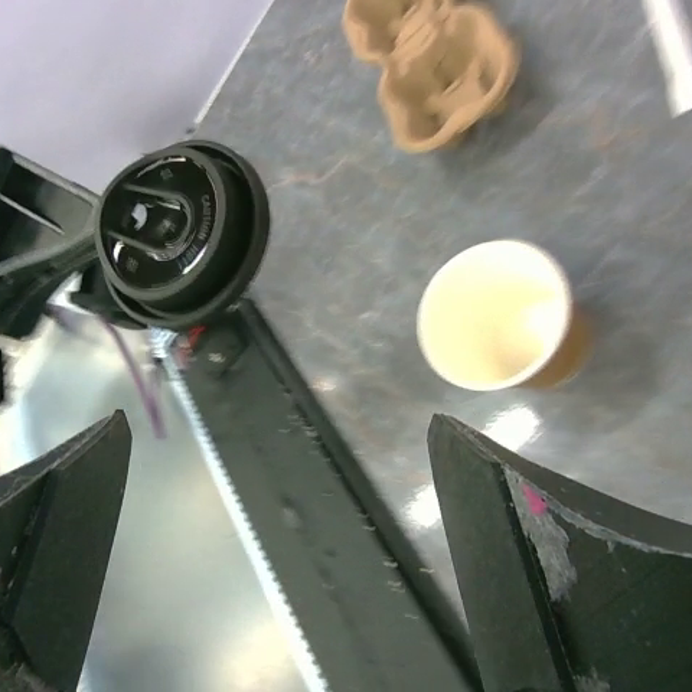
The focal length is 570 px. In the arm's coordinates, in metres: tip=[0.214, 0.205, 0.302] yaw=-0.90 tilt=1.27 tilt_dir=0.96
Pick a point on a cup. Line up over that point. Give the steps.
Cup: pixel (502, 325)
Spot straight below the gripper: (592, 477)
Offset right in the image ≈ -0.024 m
Offset up in the image ≈ 0.093 m
Image right, in the arm's axes = (cos(yaw), sin(yaw)) = (cos(-0.90), sin(-0.90)) = (0.622, -0.783)
Image up, in the arm's axes = (-sin(yaw), cos(yaw)) = (0.783, 0.622)
Move = offset right × image right + offset up × image up = -0.024 × (0.622, -0.783) + 0.093 × (0.783, 0.622) = (0.058, 0.077) m
Target = tip + move = (0.214, 0.205) + (0.058, 0.077) = (0.272, 0.282) m
Length of the move = √(0.058² + 0.077²) = 0.096 m
Lined up already (within 0.02 m)? 0.096 ≥ 0.02, so no
